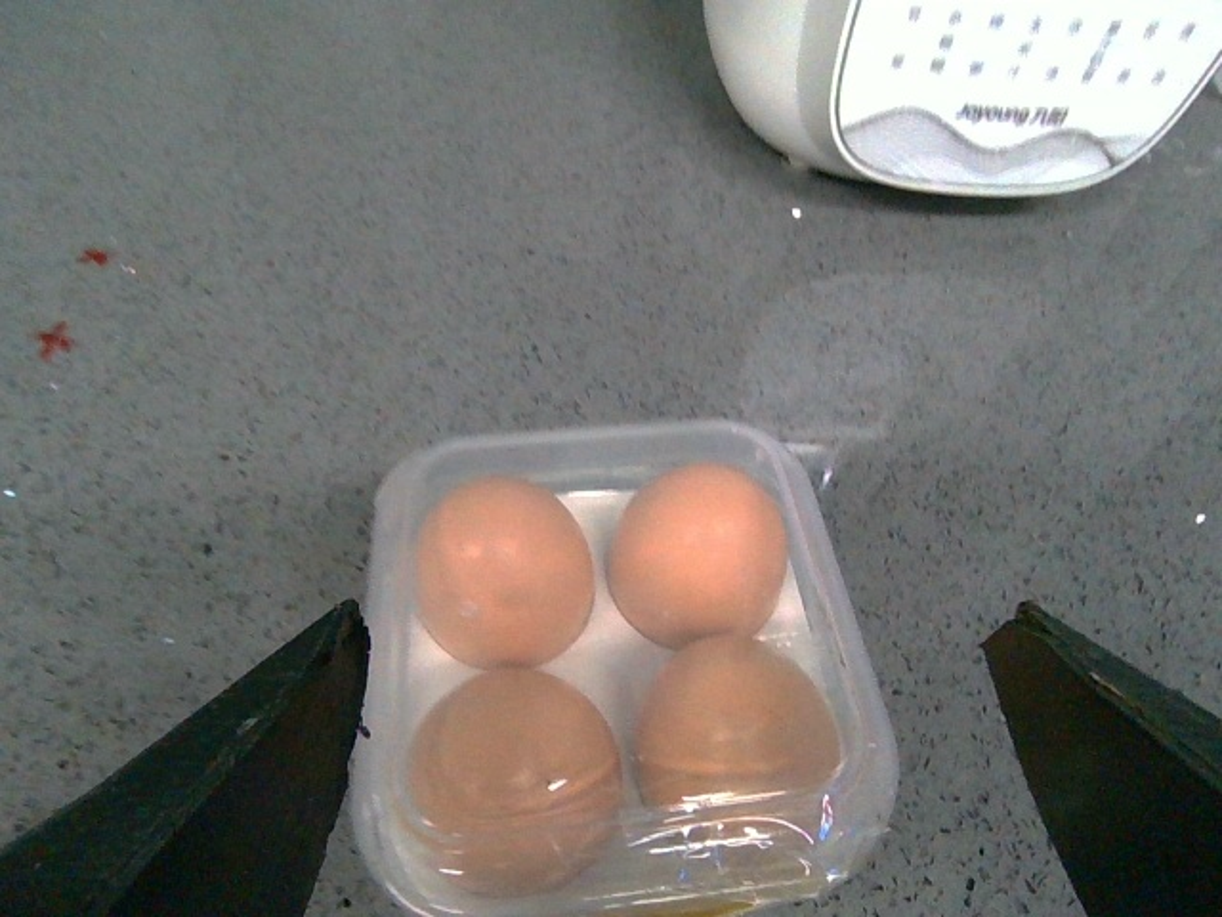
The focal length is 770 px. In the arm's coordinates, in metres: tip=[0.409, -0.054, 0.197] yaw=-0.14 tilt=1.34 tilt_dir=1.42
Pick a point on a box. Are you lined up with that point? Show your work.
Box: pixel (739, 854)
Spot straight below the gripper: (647, 800)
Gap right in the image ≈ 0.018 m
Gap up in the image ≈ -0.006 m
Image right, in the arm's axes = (cos(yaw), sin(yaw)) = (cos(-0.14), sin(-0.14)) = (0.990, -0.140)
Image up, in the arm's axes = (-sin(yaw), cos(yaw)) = (0.140, 0.990)
Move = gap right * image right + gap up * image up = 0.018 * (0.990, -0.140) + (-0.006) * (0.140, 0.990) = (0.017, -0.008) m
Target = tip + move = (0.409, -0.054) + (0.017, -0.008) = (0.426, -0.062) m
Distance to move = sqrt(0.017^2 + (-0.008)^2) = 0.019 m
Lined up (within 0.02 m)? 0.019 < 0.02, so yes
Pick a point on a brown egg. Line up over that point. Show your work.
Brown egg: pixel (503, 553)
Spot straight below the gripper: (647, 800)
Gap right in the image ≈ -0.029 m
Gap up in the image ≈ 0.042 m
Image right, in the arm's axes = (cos(yaw), sin(yaw)) = (cos(-0.14), sin(-0.14)) = (0.990, -0.140)
Image up, in the arm's axes = (-sin(yaw), cos(yaw)) = (0.140, 0.990)
Move = gap right * image right + gap up * image up = -0.029 * (0.990, -0.140) + 0.042 * (0.140, 0.990) = (-0.023, 0.046) m
Target = tip + move = (0.409, -0.054) + (-0.023, 0.046) = (0.386, -0.008) m
Distance to move = sqrt((-0.023)^2 + 0.046^2) = 0.051 m
Lined up to begin with (within 0.02 m)? 0.051 >= 0.02, so no
